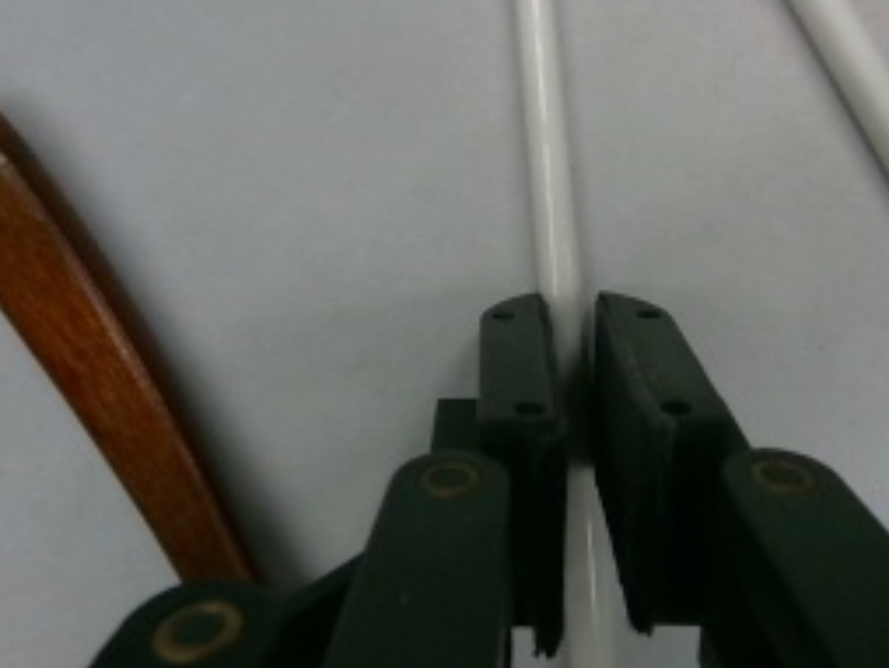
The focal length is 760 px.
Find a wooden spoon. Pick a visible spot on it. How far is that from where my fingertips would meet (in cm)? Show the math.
Where the fingertips would meet: at (571, 355), depth ≈ 11.4 cm
Wooden spoon: at (57, 327), depth ≈ 9.8 cm
Ahead = object depth − fingertip depth = 9.8 − 11.4 = -1.6 cm
Right of the fingertips ≈ -6.8 cm
Down from the fingertips ≈ -0.5 cm
Total distance = √(ahead² + right² + down²) = √((-1.6)² + (-6.8)² + (-0.5)²) = 7.0 cm
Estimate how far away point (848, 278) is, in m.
0.113
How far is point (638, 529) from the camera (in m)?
0.073
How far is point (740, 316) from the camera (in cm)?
11.2
